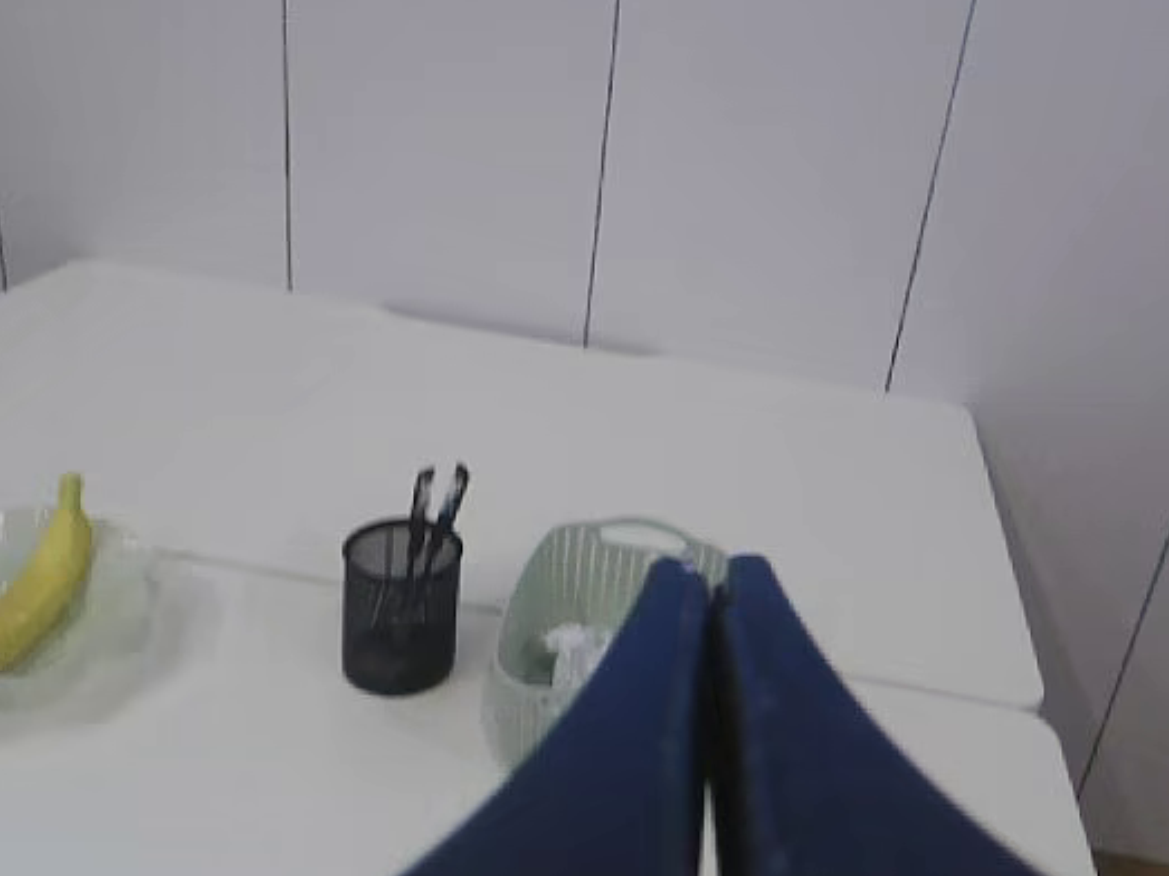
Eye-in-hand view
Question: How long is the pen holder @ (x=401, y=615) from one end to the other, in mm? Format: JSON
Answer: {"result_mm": 124}

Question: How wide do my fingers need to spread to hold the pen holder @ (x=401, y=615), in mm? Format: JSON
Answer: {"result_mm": 78}

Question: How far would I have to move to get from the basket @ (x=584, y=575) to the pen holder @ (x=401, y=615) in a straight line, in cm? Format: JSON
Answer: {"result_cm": 15.7}

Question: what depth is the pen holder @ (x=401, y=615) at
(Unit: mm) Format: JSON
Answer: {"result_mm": 758}

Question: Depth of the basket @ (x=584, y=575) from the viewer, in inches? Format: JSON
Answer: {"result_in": 34.1}

